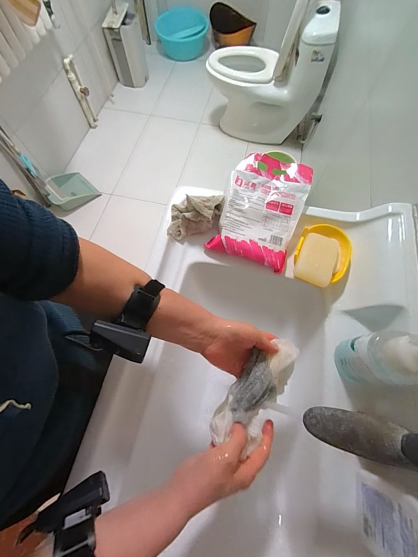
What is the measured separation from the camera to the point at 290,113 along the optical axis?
62.74 inches

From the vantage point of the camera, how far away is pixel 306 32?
4.409ft

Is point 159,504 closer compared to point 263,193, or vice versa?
point 159,504

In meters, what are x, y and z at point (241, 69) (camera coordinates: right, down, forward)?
(0.207, -1.328, 1.547)

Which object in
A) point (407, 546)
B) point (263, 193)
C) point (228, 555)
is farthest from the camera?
point (263, 193)

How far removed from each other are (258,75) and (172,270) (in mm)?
1629

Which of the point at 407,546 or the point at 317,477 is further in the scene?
the point at 317,477

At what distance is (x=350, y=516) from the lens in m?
0.344

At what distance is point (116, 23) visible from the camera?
67.49 inches

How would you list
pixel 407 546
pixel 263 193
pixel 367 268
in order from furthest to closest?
pixel 263 193
pixel 367 268
pixel 407 546

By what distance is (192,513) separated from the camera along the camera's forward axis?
0.890ft

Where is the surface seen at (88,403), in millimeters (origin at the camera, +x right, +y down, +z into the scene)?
(-180, 187, 363)

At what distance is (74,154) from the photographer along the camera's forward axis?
6.262 ft

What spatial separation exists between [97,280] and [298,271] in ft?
1.130

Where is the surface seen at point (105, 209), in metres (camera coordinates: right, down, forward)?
(-0.729, -0.487, 1.722)

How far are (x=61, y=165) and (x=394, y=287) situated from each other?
7.390 ft

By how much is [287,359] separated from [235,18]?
2.829 meters

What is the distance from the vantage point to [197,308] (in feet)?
1.132

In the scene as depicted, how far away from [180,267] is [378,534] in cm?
48.7

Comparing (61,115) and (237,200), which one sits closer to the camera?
(237,200)

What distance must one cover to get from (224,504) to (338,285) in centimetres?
43.5

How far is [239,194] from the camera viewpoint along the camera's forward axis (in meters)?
0.526

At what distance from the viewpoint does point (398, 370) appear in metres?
0.314
